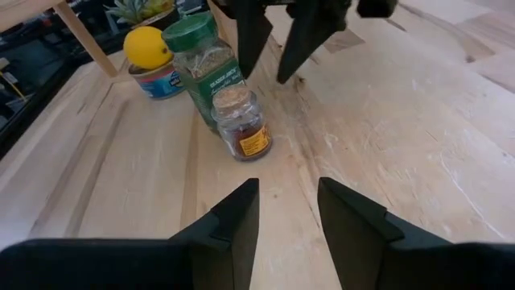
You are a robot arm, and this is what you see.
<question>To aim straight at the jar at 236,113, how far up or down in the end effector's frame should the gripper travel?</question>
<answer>Offset is 1.2 cm up.</answer>
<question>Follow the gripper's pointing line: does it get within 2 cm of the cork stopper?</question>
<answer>nope</answer>
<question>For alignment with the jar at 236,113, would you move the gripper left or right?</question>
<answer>Left, judging by the image.</answer>
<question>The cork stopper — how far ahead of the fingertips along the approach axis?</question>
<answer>Around 10.9 cm forward.</answer>
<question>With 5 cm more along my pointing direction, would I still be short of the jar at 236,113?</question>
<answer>yep</answer>
